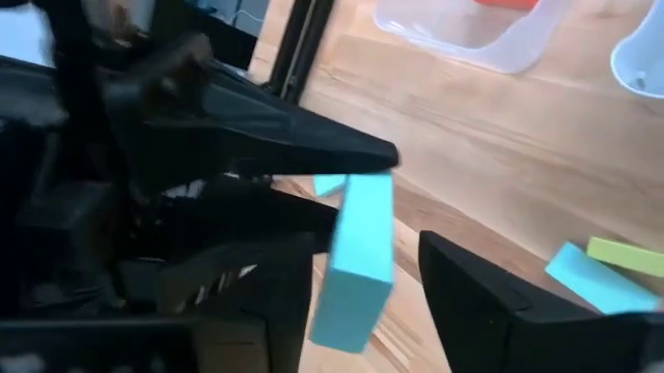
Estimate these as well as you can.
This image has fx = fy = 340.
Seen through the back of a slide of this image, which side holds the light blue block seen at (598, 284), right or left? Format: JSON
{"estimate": "left"}

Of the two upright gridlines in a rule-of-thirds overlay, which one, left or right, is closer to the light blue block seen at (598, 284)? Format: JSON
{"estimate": "right"}

